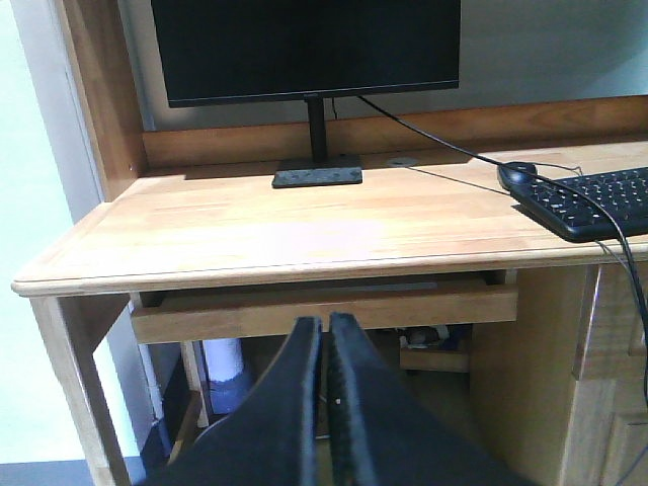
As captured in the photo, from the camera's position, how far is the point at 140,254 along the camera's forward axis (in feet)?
2.30

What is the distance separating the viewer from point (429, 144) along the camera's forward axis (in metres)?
1.11

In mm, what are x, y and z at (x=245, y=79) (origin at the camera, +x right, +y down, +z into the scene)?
(-150, -272, 923)

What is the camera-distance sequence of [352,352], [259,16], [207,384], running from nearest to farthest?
1. [352,352]
2. [259,16]
3. [207,384]

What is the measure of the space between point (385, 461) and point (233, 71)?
926 mm

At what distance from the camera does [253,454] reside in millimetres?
65

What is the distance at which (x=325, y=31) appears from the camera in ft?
2.94

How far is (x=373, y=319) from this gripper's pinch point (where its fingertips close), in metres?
0.60

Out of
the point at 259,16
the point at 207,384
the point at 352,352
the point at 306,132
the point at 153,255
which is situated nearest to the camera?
the point at 352,352

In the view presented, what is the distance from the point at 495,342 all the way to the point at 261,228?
26.36 inches

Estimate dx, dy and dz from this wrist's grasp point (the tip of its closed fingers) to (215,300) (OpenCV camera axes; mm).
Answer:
(-155, 72, 575)

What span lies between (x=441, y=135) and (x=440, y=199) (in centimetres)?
32.1

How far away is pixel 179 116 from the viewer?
1.10m

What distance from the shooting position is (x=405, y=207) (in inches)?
32.20

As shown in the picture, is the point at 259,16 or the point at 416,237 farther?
the point at 259,16

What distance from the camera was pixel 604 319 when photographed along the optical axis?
71.9 cm

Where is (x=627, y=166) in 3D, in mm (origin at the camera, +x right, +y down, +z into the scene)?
(558, -113, 943)

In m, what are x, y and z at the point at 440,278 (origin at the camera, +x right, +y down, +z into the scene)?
(0.163, 0.074, 0.718)

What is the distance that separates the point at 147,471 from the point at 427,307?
2.939 feet

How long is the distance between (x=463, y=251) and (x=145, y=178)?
692 millimetres

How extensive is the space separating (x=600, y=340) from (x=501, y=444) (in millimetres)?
535

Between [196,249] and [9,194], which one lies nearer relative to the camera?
[196,249]

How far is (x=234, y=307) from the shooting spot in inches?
27.03

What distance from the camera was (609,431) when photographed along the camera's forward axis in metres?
0.81

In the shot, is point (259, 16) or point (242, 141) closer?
point (259, 16)

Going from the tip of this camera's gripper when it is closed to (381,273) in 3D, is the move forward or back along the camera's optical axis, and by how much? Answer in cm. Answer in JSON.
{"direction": "forward", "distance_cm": 53.9}

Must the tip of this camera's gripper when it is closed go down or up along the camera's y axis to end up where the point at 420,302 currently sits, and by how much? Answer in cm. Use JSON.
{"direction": "down", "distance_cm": 7.5}
